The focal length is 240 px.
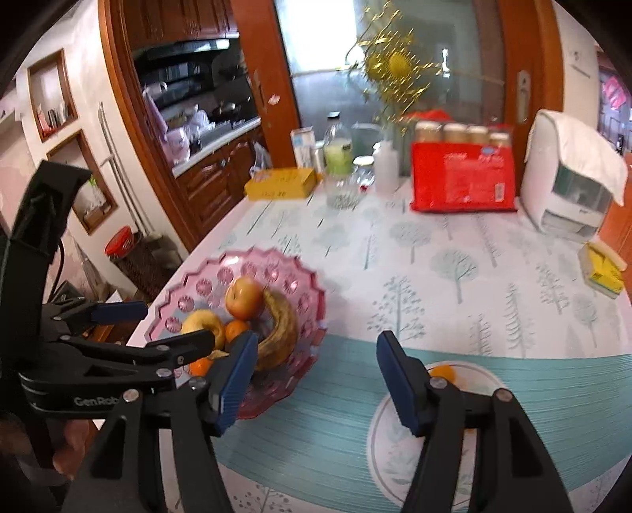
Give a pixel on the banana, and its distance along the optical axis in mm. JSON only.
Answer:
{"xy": [283, 336], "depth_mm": 274}

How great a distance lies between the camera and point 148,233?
1.230 metres

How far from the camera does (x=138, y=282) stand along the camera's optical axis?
44.43 inches

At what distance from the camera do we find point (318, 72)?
50.2cm

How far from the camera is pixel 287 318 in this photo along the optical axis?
297mm

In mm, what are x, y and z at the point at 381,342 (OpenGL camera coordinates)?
(32, -35, -112)

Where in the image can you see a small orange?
(442, 372)

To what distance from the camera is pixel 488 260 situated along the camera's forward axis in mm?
371

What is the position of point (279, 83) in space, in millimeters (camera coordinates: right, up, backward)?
(-107, 541, -531)

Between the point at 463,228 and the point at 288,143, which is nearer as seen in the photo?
the point at 463,228

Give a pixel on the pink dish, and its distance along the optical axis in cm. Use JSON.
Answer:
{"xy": [277, 261], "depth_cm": 36.7}

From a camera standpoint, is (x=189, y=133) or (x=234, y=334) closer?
(x=234, y=334)

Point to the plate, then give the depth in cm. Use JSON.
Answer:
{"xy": [482, 375], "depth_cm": 24.3}

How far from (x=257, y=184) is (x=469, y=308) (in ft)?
1.890

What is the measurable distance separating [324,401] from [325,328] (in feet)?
0.319

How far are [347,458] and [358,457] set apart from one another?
0.043 feet

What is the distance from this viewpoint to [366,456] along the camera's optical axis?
0.211 m

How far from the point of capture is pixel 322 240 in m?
0.477

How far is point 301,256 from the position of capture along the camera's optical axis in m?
0.453

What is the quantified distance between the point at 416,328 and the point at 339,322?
4.39 inches

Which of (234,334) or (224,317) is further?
(224,317)
